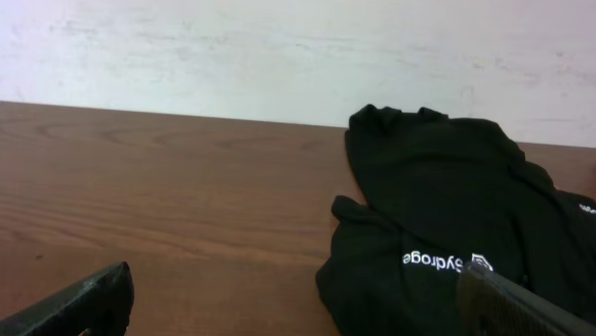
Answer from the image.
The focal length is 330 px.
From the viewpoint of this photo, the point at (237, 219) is 381 mm away.
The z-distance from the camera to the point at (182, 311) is 273 mm.
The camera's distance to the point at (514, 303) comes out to 72 mm.
